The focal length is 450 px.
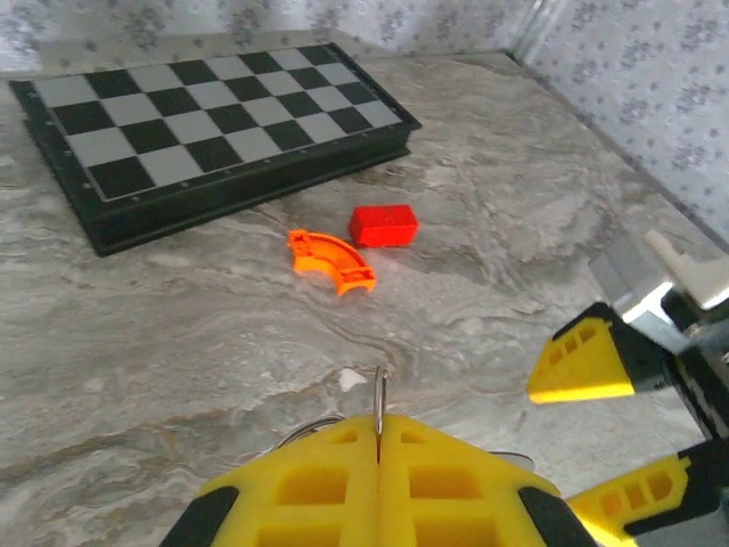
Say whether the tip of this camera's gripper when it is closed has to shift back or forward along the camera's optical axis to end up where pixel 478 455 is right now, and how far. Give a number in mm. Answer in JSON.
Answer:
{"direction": "back", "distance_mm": 21}

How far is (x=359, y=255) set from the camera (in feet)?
1.352

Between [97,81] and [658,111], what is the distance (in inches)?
30.77

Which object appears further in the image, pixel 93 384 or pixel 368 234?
pixel 368 234

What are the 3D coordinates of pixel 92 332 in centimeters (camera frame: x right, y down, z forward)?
(-20.0, 4.2, 32.0)

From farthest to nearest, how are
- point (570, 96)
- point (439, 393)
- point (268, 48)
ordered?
1. point (570, 96)
2. point (268, 48)
3. point (439, 393)

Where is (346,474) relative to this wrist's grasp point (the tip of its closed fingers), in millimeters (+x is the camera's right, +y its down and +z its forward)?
(-5, -4, -23)

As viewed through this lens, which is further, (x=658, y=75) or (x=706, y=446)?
(x=658, y=75)

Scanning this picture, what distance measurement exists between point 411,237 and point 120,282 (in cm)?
26.0

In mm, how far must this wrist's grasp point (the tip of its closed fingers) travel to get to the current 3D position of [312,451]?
22

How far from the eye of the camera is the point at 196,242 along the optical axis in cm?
38.9

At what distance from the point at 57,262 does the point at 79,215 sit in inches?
1.74

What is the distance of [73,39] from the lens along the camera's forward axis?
46.8cm

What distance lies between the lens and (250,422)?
0.313 meters

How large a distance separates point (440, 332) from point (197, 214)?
0.240 m

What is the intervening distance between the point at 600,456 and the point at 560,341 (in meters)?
0.174

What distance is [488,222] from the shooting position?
0.513 metres

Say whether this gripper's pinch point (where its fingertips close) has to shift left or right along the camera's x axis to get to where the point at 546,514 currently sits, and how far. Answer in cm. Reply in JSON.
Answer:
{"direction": "right", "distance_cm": 2.1}

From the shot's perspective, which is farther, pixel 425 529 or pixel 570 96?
pixel 570 96

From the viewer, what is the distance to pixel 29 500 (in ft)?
0.835

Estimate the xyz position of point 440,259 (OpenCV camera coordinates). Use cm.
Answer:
(7.2, -1.5, 45.8)

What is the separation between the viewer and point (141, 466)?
11.00 inches

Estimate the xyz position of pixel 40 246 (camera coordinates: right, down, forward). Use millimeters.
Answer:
(-259, -22, 347)

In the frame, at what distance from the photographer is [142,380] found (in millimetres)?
310

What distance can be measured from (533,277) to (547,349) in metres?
0.219

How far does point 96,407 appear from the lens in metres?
0.292

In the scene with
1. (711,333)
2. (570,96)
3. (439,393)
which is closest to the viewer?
(711,333)
